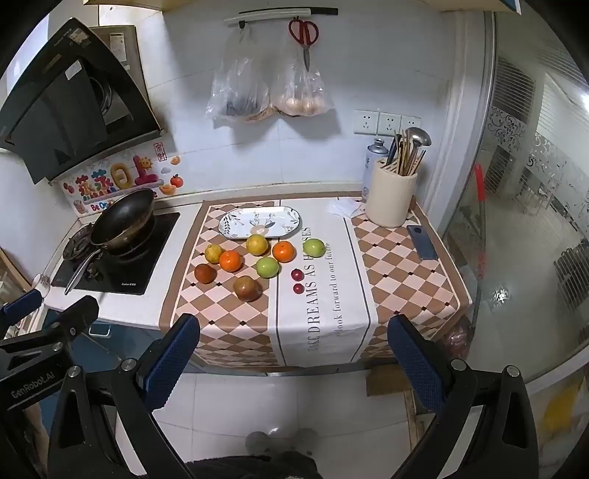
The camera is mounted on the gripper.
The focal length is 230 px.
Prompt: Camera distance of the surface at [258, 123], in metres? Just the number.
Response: 0.687

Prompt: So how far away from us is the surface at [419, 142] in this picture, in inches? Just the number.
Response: 21.8

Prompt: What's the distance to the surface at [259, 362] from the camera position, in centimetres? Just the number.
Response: 66.4

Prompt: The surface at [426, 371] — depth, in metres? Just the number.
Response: 0.068

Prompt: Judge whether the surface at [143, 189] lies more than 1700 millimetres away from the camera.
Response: nope

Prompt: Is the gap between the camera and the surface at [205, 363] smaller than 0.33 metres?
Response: nope

